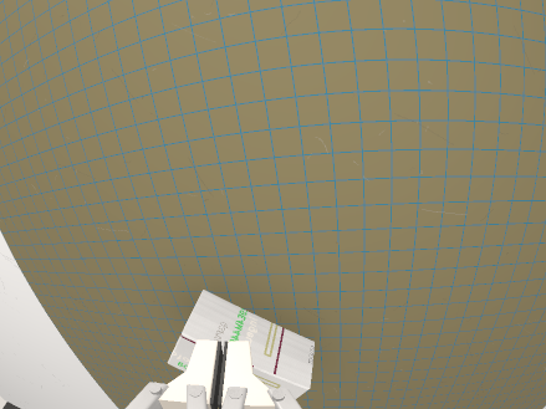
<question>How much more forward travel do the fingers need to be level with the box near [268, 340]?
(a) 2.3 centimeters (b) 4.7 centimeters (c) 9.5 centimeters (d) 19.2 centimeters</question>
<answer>(a) 2.3 centimeters</answer>
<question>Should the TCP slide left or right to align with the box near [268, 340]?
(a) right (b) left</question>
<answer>(a) right</answer>
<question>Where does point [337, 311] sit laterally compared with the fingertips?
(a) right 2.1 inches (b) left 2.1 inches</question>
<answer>(a) right 2.1 inches</answer>
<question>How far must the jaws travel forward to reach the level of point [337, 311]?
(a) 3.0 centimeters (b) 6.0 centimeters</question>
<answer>(a) 3.0 centimeters</answer>
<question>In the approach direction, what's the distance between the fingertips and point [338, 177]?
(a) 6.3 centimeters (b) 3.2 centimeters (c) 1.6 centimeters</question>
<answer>(b) 3.2 centimeters</answer>
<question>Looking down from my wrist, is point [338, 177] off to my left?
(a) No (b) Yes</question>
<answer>(a) No</answer>
